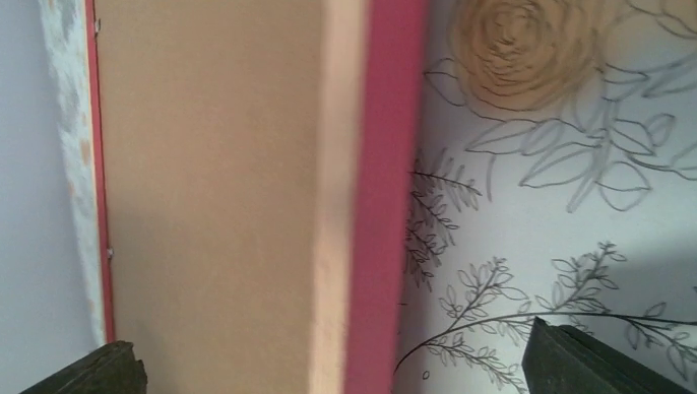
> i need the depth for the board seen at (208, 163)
209 millimetres
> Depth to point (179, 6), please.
214 millimetres
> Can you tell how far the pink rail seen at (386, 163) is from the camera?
121 millimetres
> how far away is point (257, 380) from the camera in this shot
197 millimetres
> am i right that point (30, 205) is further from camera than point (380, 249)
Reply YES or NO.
YES
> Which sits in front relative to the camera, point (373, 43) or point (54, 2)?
point (373, 43)
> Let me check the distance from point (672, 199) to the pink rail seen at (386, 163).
63 millimetres
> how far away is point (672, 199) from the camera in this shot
84 millimetres
